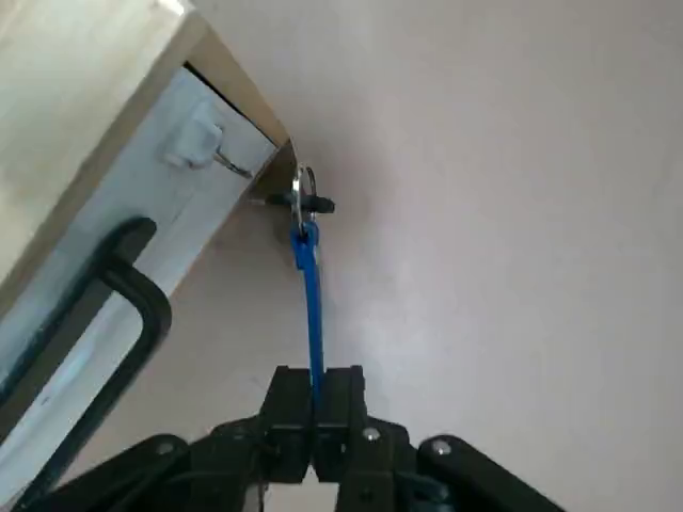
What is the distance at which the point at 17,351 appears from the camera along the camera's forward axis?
144 mm

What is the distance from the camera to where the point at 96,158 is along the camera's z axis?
0.107 metres

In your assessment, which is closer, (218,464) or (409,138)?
(218,464)

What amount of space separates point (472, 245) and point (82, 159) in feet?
0.902

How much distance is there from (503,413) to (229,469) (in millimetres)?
307

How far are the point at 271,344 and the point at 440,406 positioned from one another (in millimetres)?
147

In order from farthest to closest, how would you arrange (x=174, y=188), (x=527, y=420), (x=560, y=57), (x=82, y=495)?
(x=527, y=420)
(x=560, y=57)
(x=174, y=188)
(x=82, y=495)

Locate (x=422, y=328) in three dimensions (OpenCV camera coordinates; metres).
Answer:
(0.062, 0.054, 0.330)

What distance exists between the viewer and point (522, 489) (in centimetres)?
8.3

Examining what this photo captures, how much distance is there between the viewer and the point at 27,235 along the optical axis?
0.347ft

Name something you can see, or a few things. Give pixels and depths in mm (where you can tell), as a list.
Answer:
- metal ring [299,194]
- white hook [196,139]: 146 mm
- blue key [311,304]

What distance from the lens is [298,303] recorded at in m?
0.326

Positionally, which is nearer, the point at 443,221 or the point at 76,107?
the point at 76,107

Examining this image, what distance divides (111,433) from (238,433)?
0.993 ft

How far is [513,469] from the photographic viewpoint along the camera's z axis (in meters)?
0.346

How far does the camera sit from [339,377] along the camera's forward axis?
136 millimetres

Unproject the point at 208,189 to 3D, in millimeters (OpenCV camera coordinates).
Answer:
(-71, -37, 215)

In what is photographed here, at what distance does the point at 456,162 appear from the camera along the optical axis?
31.4cm
